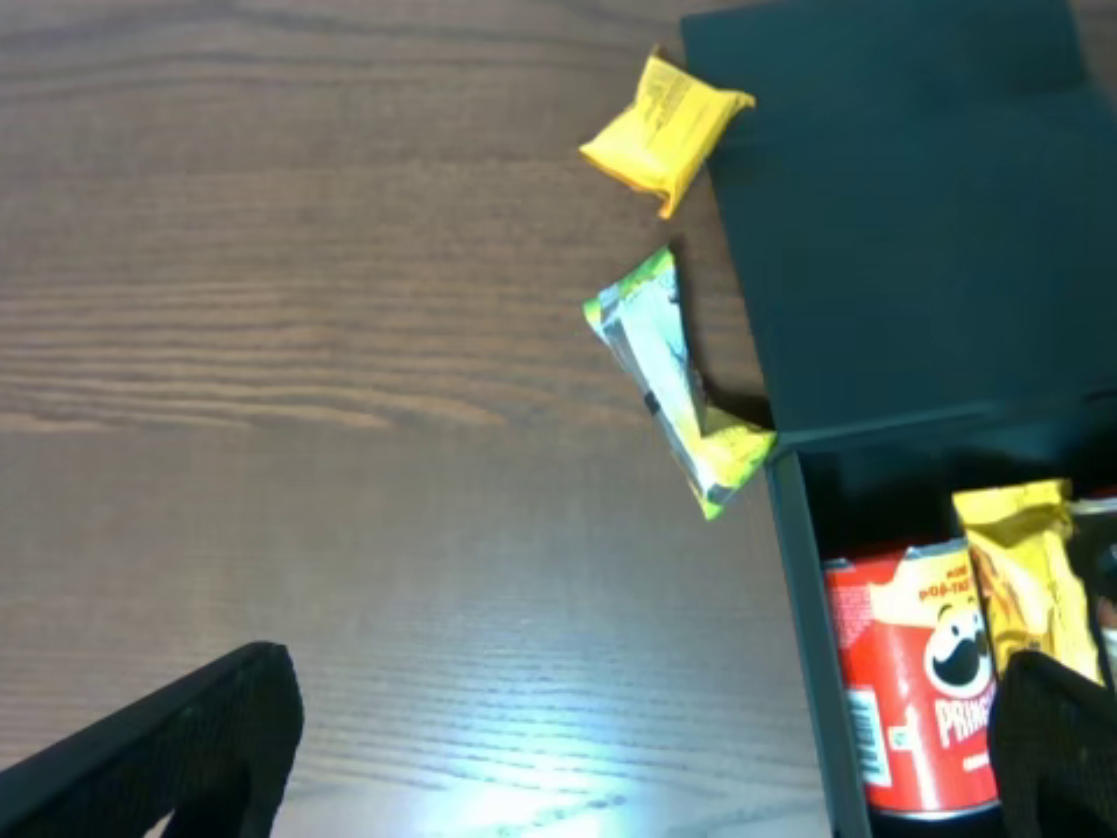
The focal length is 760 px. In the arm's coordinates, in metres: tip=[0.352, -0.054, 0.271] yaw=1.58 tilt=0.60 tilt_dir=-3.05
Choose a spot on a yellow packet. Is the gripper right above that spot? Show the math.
Yellow packet: pixel (650, 150)
Where the gripper would land: (669, 568)
Error right in the picture: about -0.009 m
Error up in the picture: about 0.204 m
Picture right, in the arm's axes = (cos(yaw), sin(yaw)) = (cos(1.58), sin(1.58)) = (-0.009, 1.000)
Picture up, in the arm's axes = (-sin(yaw), cos(yaw)) = (-1.000, -0.009)
Move = error right * picture right + error up * picture up = -0.009 * (-0.009, 1.000) + 0.204 * (-1.000, -0.009) = (-0.204, -0.011) m
Goal = tip + move = (0.352, -0.054) + (-0.204, -0.011) = (0.148, -0.065) m
Distance to move = sqrt((-0.204)^2 + (-0.011)^2) = 0.204 m
Lined up (within 0.02 m)? 0.204 >= 0.02, so no
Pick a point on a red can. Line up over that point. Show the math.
Red can: pixel (904, 597)
Where the gripper would land: (669, 568)
Error right in the picture: about 0.093 m
Error up in the picture: about -0.007 m
Picture right, in the arm's axes = (cos(yaw), sin(yaw)) = (cos(1.58), sin(1.58)) = (-0.009, 1.000)
Picture up, in the arm's axes = (-sin(yaw), cos(yaw)) = (-1.000, -0.009)
Move = error right * picture right + error up * picture up = 0.093 * (-0.009, 1.000) + (-0.007) * (-1.000, -0.009) = (0.006, 0.093) m
Goal = tip + move = (0.352, -0.054) + (0.006, 0.093) = (0.358, 0.039) m
Distance to move = sqrt(0.006^2 + 0.093^2) = 0.093 m
Already lined up (within 0.02 m)? 0.093 >= 0.02, so no
